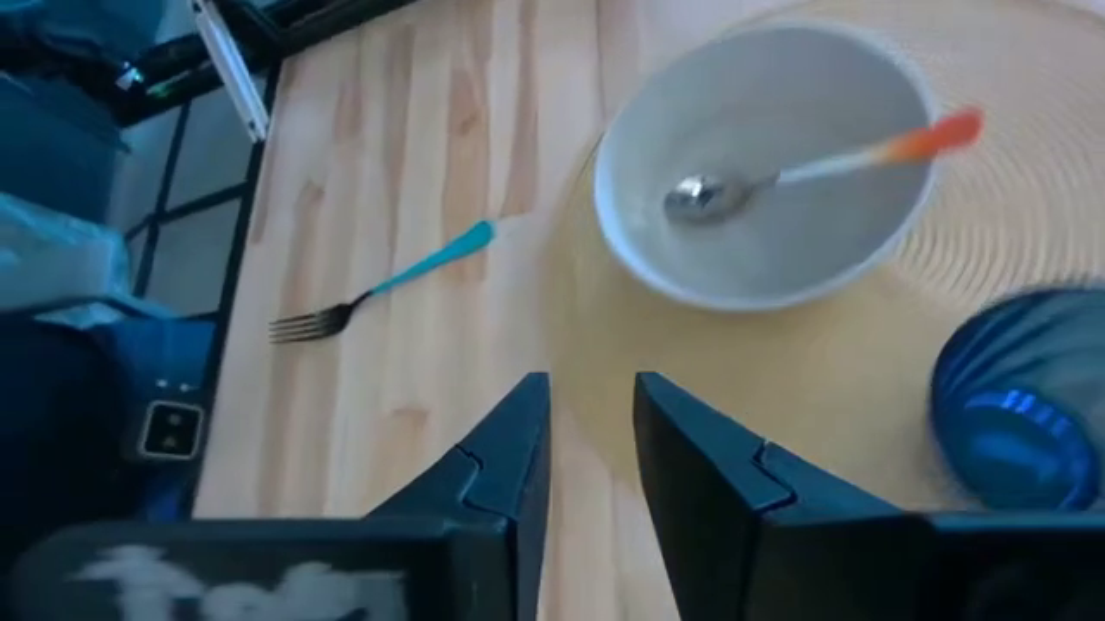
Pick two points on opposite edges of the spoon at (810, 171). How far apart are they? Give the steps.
Physical span: about 17.1 cm
Edges: (665, 207), (979, 130)
Apparent span = sqrt((979 - 665)^2 + (207 - 130)^2) = 323 px
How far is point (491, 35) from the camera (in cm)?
50.7
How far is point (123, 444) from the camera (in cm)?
43.7
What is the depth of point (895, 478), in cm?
27.4
